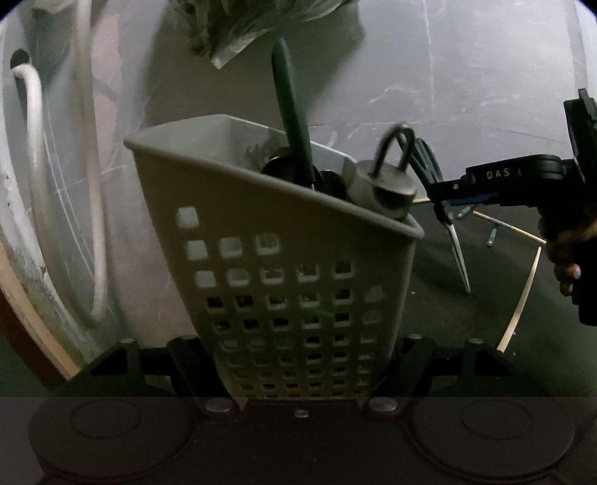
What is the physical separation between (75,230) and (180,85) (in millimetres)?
288

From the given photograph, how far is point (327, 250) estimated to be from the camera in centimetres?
6.8

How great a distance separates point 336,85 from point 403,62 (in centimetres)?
12.3

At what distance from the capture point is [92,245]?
1.219ft

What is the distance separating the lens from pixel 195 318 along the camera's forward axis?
8.1cm

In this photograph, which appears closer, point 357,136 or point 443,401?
point 443,401

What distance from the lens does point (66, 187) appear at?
1.036 ft

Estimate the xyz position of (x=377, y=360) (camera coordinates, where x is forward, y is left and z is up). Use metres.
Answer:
(0.089, -0.026, -0.039)

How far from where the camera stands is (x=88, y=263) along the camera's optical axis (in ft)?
1.252

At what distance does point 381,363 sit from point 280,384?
0.038 meters

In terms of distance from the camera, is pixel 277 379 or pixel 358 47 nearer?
pixel 277 379

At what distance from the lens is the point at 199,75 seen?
0.983ft

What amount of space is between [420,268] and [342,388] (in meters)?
0.234

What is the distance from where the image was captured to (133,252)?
0.391 metres

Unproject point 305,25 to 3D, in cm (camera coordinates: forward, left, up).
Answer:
(29.2, -0.5, 30.6)

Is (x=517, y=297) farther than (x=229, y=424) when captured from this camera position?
Yes

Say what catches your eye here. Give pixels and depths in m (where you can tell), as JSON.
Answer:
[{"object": "tilted caddy", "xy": [283, 261], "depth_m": 0.070}, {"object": "padlock", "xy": [388, 182]}]

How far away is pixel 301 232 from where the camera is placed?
0.217 ft
